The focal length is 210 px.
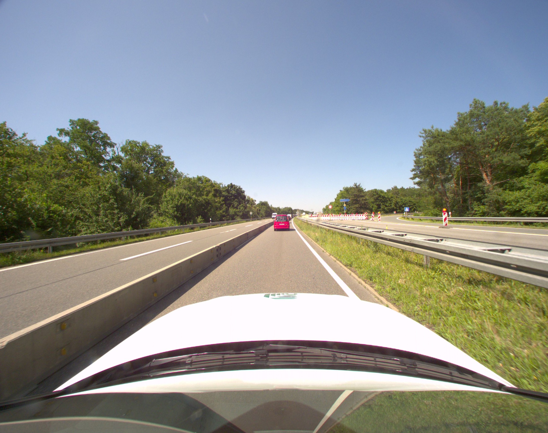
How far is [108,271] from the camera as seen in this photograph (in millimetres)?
5987

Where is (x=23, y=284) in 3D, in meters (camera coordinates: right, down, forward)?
(-6.10, 1.63, 4.93)

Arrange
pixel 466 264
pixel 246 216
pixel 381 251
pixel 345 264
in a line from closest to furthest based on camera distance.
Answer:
pixel 466 264, pixel 345 264, pixel 381 251, pixel 246 216

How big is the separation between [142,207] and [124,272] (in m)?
14.5

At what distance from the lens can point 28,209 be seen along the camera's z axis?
1027 centimetres

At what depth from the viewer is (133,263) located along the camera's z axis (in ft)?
23.1

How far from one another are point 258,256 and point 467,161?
3965 cm

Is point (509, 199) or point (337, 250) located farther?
point (509, 199)

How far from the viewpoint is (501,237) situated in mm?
9066

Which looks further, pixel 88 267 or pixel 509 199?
pixel 509 199

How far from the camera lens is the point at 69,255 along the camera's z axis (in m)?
8.94

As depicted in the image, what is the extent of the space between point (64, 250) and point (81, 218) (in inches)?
351

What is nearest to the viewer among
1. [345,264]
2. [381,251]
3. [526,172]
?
[345,264]

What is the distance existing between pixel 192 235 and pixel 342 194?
2664 inches

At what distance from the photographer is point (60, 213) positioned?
37.9ft

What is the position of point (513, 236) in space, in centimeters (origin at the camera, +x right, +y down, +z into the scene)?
(1084, 96, 943)

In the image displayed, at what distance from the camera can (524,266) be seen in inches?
95.7

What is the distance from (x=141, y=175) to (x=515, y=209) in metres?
50.7

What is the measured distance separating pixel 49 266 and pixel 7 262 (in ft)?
5.62

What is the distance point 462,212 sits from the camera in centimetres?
3020

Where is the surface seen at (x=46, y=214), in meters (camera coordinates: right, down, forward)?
(-12.76, -0.02, 11.31)

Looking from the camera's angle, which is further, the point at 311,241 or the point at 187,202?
the point at 187,202

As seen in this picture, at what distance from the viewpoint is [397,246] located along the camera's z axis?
5.02 m
